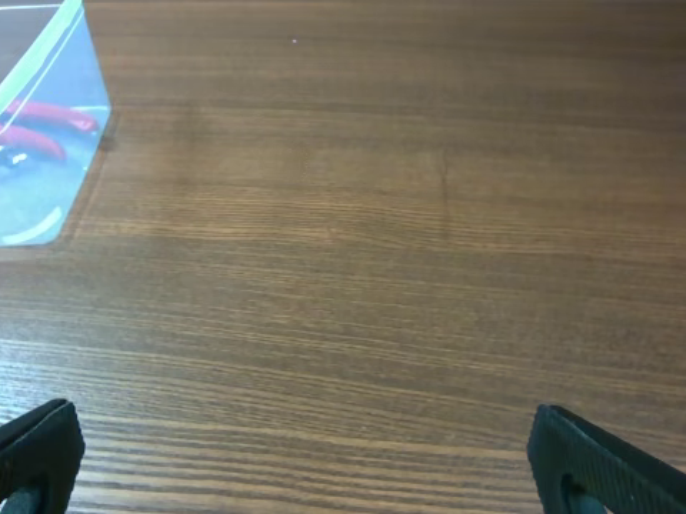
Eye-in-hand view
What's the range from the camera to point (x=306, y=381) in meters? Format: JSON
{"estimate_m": 0.231}
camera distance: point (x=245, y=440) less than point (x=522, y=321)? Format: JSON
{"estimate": true}
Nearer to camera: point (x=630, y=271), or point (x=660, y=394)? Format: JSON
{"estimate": "point (x=660, y=394)"}
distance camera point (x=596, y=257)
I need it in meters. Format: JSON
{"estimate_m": 0.290}
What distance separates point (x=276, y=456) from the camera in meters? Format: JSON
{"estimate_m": 0.207}
